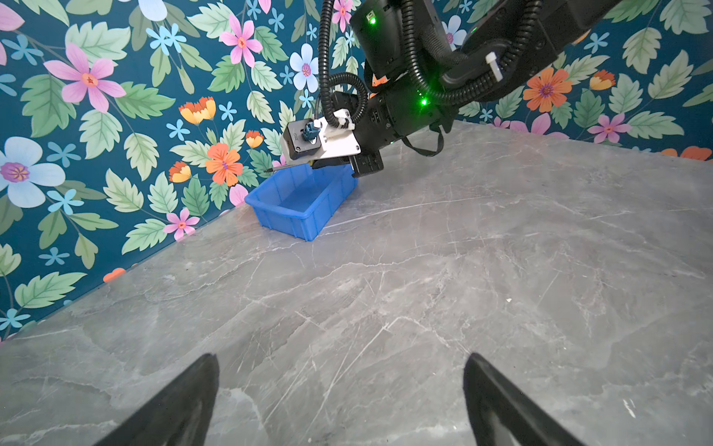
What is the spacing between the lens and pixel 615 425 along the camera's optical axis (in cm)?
20.7

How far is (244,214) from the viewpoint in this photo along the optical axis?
1.681 ft

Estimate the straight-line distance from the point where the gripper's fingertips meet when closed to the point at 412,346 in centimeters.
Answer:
21.2

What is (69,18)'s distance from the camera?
1.065 feet

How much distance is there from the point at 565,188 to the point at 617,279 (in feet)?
0.619

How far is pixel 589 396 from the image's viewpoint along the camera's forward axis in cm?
22.3

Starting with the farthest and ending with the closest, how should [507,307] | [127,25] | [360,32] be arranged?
[127,25], [507,307], [360,32]

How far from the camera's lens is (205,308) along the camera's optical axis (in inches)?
14.03

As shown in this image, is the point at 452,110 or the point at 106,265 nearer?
the point at 452,110

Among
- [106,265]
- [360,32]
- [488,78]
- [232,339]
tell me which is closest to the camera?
[488,78]

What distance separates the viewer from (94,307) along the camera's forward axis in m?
0.389

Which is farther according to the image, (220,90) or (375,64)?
(220,90)

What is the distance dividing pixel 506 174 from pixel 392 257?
1.010 feet

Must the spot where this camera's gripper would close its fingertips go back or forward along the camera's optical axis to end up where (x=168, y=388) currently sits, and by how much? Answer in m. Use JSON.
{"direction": "back", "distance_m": 0.022}

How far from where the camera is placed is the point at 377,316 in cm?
30.8

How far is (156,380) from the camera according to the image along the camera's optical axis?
29.1 centimetres

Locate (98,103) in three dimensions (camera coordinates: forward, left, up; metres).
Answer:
(0.369, 0.366, 0.169)

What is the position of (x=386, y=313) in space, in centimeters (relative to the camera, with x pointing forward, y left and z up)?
(31.1, -5.3, -10.4)

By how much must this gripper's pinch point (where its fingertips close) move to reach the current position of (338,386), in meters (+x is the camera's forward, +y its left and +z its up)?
(0.164, 0.006, -0.107)

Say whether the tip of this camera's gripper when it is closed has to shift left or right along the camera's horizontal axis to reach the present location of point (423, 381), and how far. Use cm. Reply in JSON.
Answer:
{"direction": "right", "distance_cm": 8.1}

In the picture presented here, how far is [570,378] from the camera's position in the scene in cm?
23.4

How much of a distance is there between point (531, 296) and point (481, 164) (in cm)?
31.1

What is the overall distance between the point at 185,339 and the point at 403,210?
37.8 centimetres

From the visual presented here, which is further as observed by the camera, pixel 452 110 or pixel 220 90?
pixel 220 90

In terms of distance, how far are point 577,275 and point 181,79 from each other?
2.136 ft

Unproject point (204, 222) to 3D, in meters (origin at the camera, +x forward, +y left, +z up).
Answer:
(0.534, 0.301, 0.004)

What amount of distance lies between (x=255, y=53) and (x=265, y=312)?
0.456 m
